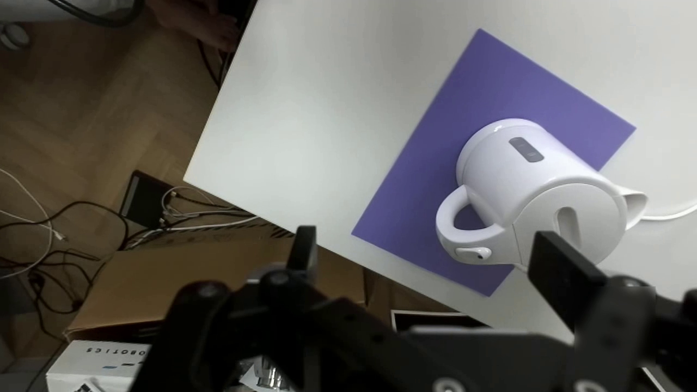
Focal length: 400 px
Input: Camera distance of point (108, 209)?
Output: 140.3 centimeters
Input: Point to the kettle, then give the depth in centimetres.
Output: (503, 174), 43.4 centimeters
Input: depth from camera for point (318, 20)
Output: 48.0 centimeters
